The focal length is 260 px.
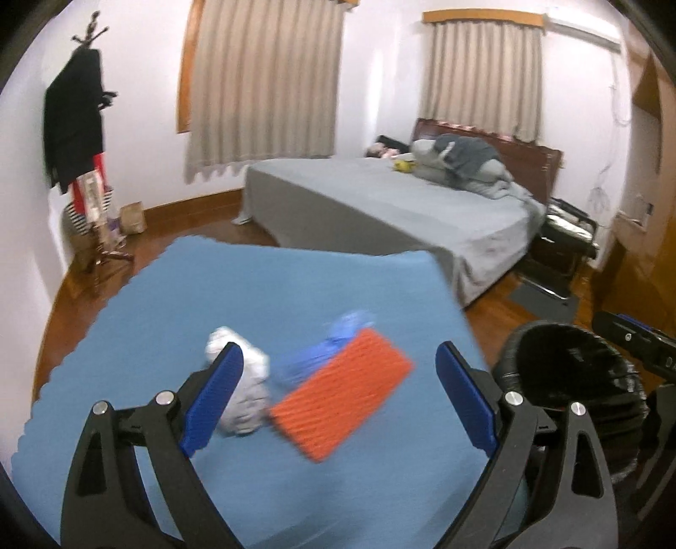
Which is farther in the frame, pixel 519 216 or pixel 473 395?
pixel 519 216

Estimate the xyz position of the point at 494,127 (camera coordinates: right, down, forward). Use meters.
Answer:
(1.577, -1.520, 1.978)

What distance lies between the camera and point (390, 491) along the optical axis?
0.535ft

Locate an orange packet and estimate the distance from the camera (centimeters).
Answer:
(342, 395), 21.8 centimeters

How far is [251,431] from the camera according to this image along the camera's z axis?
8.05 inches

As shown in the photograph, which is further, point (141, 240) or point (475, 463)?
point (141, 240)

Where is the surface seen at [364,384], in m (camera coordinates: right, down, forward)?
(0.022, 0.098, 0.222)

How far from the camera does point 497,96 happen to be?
70.35 inches

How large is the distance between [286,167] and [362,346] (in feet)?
5.22

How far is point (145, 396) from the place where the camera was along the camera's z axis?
209 millimetres

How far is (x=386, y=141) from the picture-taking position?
300.3 cm

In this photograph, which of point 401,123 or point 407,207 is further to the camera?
point 401,123

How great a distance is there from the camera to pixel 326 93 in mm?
2257

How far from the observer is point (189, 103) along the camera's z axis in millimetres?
1568

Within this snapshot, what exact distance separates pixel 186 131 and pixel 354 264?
2.21m

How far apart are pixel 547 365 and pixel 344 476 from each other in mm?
407

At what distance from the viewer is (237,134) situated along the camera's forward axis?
1.97m

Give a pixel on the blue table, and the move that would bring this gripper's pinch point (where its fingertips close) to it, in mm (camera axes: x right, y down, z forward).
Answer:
(253,296), offset (-133, -5, 254)

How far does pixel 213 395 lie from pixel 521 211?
74.31 inches
